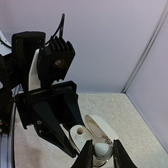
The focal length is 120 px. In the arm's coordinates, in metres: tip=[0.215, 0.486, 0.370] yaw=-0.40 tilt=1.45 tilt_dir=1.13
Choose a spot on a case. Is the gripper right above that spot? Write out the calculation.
Case: pixel (78, 137)
Spot straight below the gripper: (102, 145)
Error right in the image ≈ -0.019 m
Error up in the image ≈ 0.012 m
Image right, in the arm's axes = (cos(yaw), sin(yaw)) = (cos(-0.40), sin(-0.40)) = (0.921, -0.389)
Image up, in the arm's axes = (-sin(yaw), cos(yaw)) = (0.389, 0.921)
Move = error right × image right + error up × image up = -0.019 × (0.921, -0.389) + 0.012 × (0.389, 0.921) = (-0.013, 0.018) m
New position = tip + move = (0.215, 0.486) + (-0.013, 0.018) = (0.202, 0.504) m
Distance to move = √((-0.013)² + 0.018²) = 0.022 m
Lined up (within 0.02 m)? 0.022 ≥ 0.02, so no
